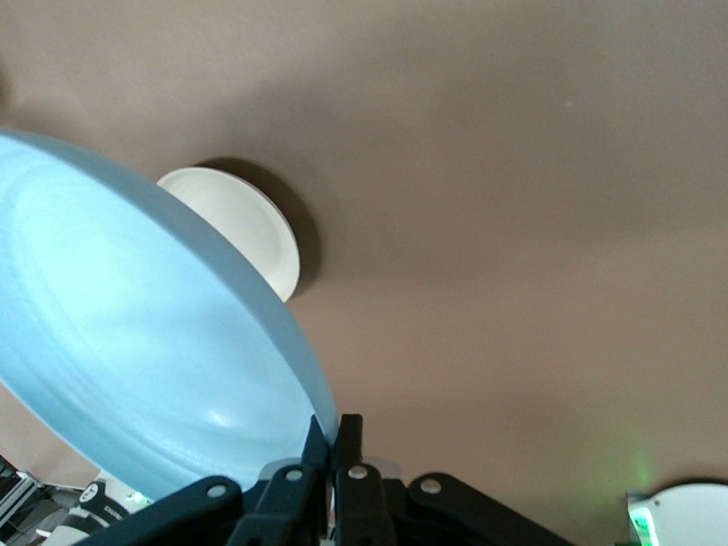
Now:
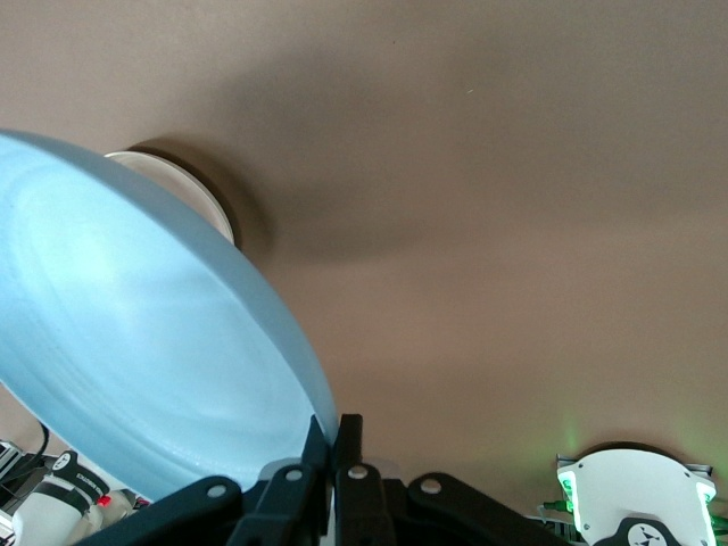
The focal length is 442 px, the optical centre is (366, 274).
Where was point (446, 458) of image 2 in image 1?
[501, 493]
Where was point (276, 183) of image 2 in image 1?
[347, 201]
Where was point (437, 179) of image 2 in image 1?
[521, 195]
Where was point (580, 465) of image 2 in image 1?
[656, 502]
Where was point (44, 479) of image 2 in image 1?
[71, 512]
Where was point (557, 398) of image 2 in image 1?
[632, 428]
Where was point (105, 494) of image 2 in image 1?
hidden
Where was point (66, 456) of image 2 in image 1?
[94, 487]
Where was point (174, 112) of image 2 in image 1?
[247, 128]
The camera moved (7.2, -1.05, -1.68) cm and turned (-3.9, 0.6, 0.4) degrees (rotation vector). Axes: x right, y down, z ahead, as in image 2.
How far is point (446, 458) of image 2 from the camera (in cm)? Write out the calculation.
In image 1: (501, 493)
Lens distortion: small
With the camera's turn undone = (501, 493) rotated by (3.9, -0.6, -0.4) degrees = (493, 455)
Disparity in x = 493 − 446 = 47 px
Pixels from centre = 493 − 366 = 127 px
Depth = (focal length × move right − pixels from centre × move ahead) / disparity = (442 × 7.2 − 127 × (-1.68)) / 47 = (3182.4 − (-213.36)) / 47 = 3395.76 / 47 = 72.3 cm
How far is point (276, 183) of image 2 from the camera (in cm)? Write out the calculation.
In image 1: (347, 201)
Lens distortion: small
With the camera's turn undone = (347, 201) rotated by (3.9, -0.6, -0.4) degrees = (341, 170)
Disparity in x = 341 − 276 = 65 px
Pixels from centre = 341 − 366 = -25 px
Depth = (focal length × move right − pixels from centre × move ahead) / disparity = (442 × 7.2 − (-25) × (-1.68)) / 65 = (3182.4 − 42) / 65 = 3140.4 / 65 = 48.3 cm
